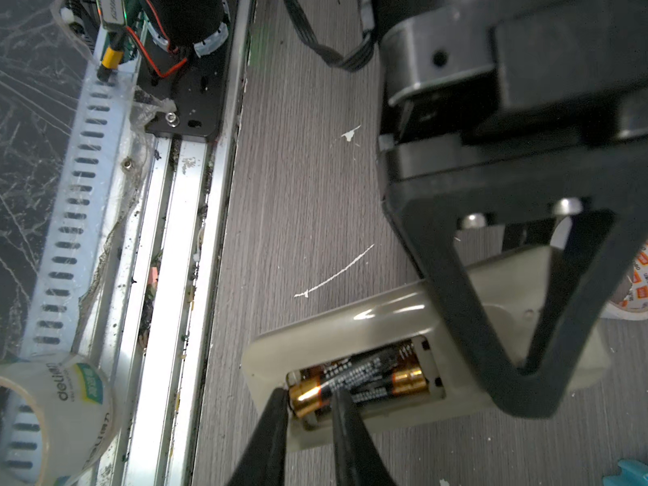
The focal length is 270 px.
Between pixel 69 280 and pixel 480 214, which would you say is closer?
pixel 480 214

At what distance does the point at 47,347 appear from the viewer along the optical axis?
189 millimetres

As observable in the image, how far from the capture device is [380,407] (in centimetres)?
10.6

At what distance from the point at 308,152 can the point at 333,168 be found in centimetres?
2.7

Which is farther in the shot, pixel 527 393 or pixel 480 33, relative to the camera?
pixel 527 393

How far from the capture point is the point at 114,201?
0.698 ft

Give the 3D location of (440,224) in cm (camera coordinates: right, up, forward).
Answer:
(3.1, 0.5, 7.5)

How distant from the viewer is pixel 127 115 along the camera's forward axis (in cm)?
22.5

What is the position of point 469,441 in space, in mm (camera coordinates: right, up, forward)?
(116, -148, 221)

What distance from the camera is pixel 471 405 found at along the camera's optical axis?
99 mm

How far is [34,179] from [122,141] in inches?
2.80

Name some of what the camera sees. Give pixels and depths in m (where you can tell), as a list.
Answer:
- clear tape roll (25, 420)
- remote control (361, 320): 0.103 m

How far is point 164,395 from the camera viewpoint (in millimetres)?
198

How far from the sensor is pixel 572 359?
83 millimetres

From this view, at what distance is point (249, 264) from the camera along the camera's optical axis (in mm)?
223

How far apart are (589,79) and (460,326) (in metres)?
0.062

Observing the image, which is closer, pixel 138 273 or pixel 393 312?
pixel 393 312

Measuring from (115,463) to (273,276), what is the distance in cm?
16.7
